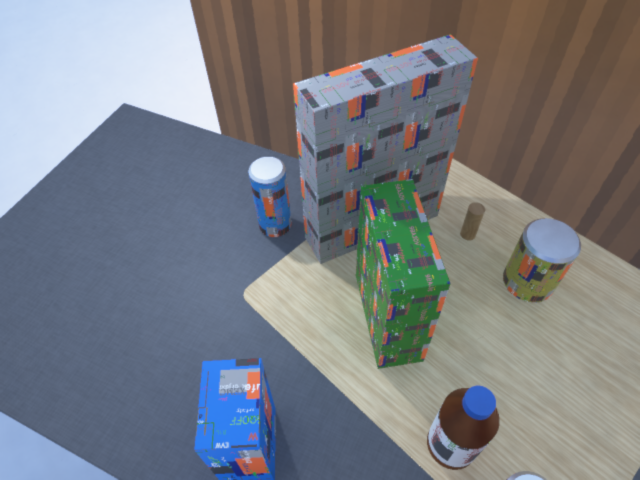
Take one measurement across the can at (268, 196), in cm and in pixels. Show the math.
True size ≈ 5.1 cm
Endpoints: (254, 198), (288, 195)
Size in pixels = √((288 − 254)² + (198 − 195)²) = 34 px
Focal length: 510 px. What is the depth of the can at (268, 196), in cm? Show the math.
Depth = focal length × true size / size in pixels = 510 × 5.1 / 34 = 76.5 cm
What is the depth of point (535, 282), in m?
0.695
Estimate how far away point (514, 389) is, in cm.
66.4
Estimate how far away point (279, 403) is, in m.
0.661
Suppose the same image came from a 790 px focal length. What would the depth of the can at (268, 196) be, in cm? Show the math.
Depth = focal length × true size / size in pixels = 790 × 5.1 / 34 = 118.5 cm
